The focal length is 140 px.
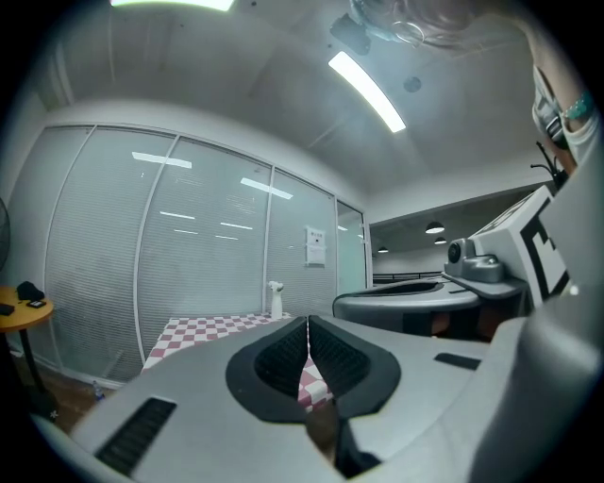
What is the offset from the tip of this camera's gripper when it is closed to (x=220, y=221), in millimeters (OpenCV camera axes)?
(-745, -248, 1036)

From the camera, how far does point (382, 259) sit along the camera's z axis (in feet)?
19.555

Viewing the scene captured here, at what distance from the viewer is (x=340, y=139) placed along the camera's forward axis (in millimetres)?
2078

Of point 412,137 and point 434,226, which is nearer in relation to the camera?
point 412,137

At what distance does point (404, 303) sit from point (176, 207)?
1.436 metres

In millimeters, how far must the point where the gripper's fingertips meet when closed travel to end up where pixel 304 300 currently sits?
1579

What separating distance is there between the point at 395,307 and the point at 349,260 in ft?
7.536

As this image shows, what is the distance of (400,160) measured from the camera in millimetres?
2228

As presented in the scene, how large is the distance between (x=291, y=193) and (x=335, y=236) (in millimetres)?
889

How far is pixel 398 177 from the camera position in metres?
2.349

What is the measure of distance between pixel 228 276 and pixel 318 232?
3.895 feet

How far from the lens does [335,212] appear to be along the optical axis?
84.18 inches

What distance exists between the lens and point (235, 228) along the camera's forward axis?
4.022 feet

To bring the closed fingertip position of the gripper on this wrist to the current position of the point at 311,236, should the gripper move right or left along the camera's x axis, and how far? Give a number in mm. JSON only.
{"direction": "right", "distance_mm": 96}

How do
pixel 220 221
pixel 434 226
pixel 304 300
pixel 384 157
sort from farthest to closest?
pixel 434 226 → pixel 384 157 → pixel 304 300 → pixel 220 221

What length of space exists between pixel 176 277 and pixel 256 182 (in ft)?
3.849

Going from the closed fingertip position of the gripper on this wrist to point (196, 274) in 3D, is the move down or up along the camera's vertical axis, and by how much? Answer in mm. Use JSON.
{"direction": "down", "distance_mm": 203}

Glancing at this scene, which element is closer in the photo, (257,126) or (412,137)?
(257,126)

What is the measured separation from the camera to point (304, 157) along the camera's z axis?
191.1cm

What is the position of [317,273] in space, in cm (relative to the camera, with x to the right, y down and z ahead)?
(17.5, 37.7, 174.8)

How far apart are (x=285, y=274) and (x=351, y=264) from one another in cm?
128.1

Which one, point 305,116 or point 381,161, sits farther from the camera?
point 381,161

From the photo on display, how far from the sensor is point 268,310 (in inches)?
50.62

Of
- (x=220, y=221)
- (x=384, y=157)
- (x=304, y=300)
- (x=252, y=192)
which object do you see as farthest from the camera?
(x=384, y=157)

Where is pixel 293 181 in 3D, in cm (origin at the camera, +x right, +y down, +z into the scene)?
(-12.3, -79.1, 173.3)

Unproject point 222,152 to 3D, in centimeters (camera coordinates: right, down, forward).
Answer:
(-84.2, -94.3, 120.6)

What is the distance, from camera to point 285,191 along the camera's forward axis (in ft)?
5.329
